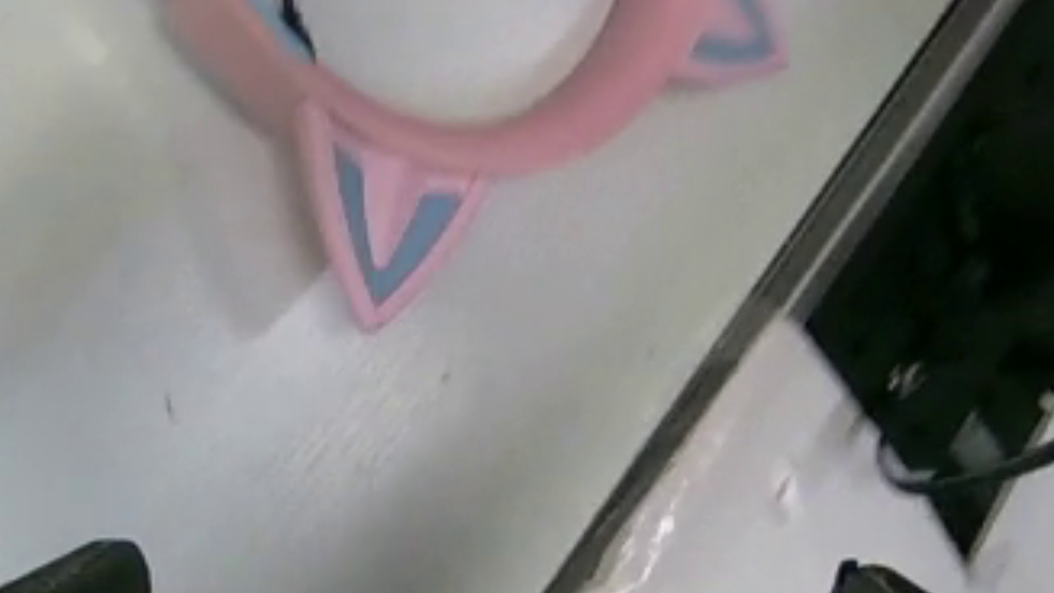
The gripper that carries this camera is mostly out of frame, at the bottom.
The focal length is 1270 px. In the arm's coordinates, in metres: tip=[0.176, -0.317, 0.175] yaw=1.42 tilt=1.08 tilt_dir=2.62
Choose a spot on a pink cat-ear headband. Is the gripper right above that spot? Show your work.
Pink cat-ear headband: pixel (398, 182)
Where the gripper would land: (103, 555)
Offset right in the image ≈ 0.055 m
Offset up in the image ≈ 0.086 m
Image right, in the arm's axes = (cos(yaw), sin(yaw)) = (cos(1.42), sin(1.42)) = (0.150, 0.989)
Image up, in the arm's axes = (-sin(yaw), cos(yaw)) = (-0.989, 0.150)
Move = offset right × image right + offset up × image up = 0.055 × (0.150, 0.989) + 0.086 × (-0.989, 0.150) = (-0.077, 0.067) m
New position = tip + move = (0.176, -0.317) + (-0.077, 0.067) = (0.099, -0.250) m
Length of the move = √((-0.077)² + 0.067²) = 0.102 m
Lined up (within 0.02 m)? 0.102 ≥ 0.02, so no
